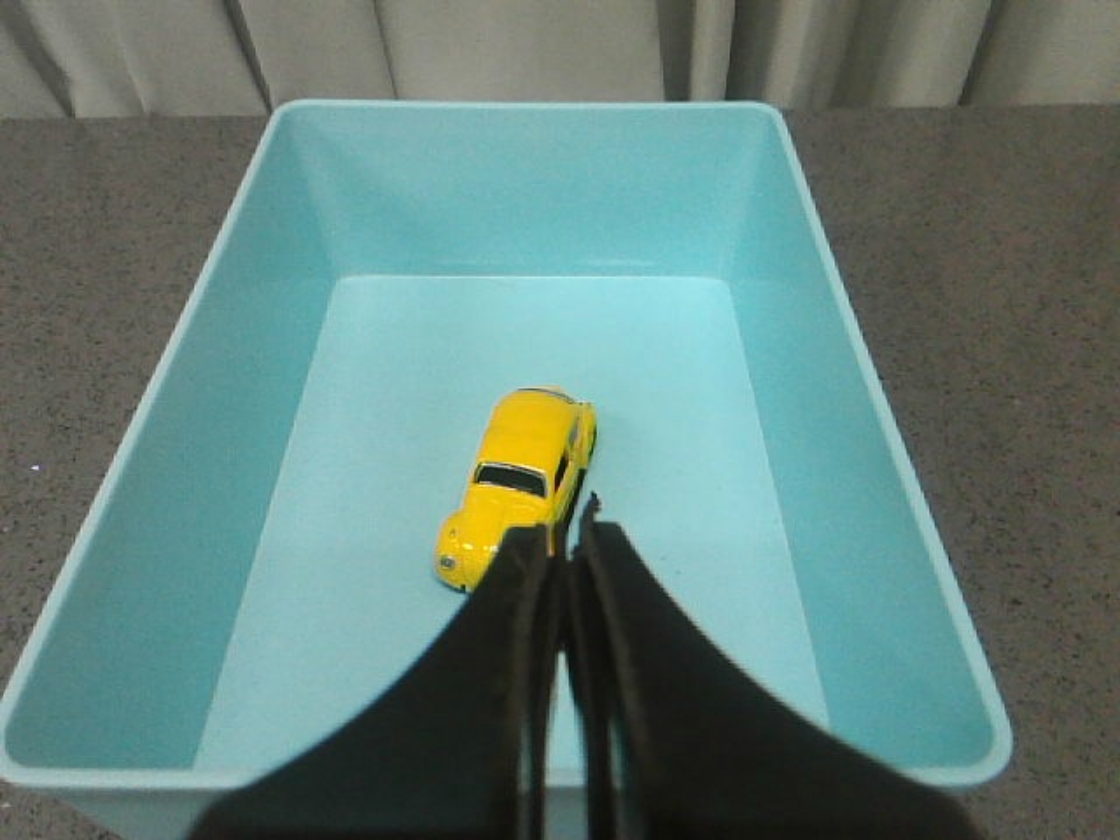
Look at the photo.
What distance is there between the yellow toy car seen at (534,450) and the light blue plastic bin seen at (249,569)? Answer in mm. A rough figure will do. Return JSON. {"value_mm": 123}
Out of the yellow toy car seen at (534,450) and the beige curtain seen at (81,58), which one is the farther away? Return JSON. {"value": "beige curtain"}
